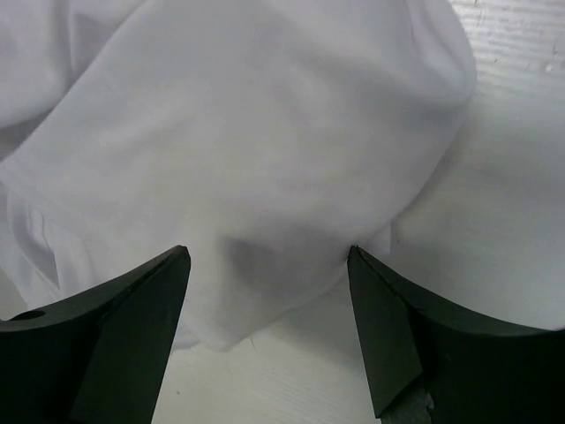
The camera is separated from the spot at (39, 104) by 0.175 m.
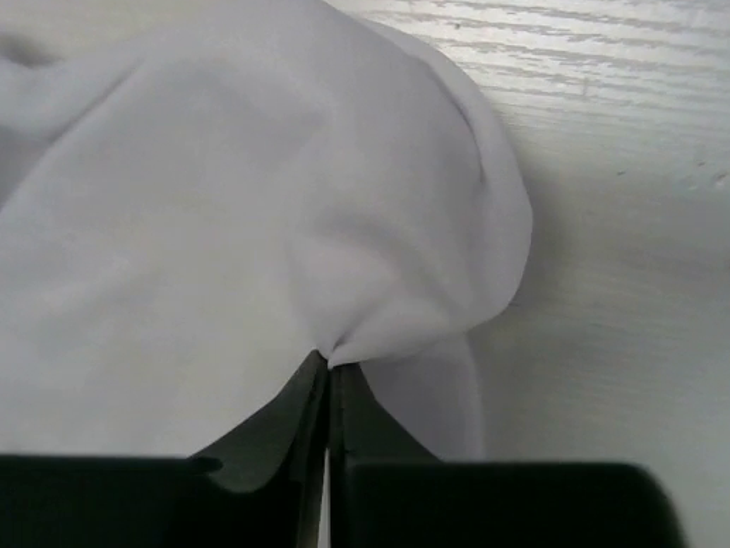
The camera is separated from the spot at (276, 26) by 0.124 m.
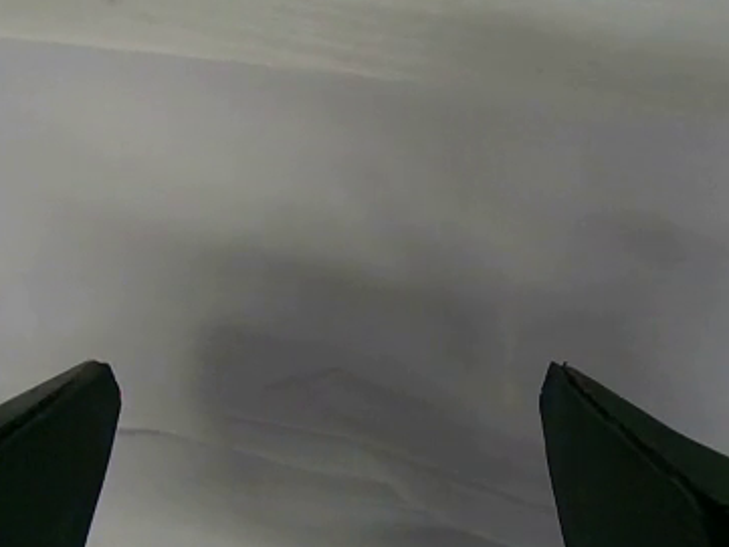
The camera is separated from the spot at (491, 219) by 0.172 m.
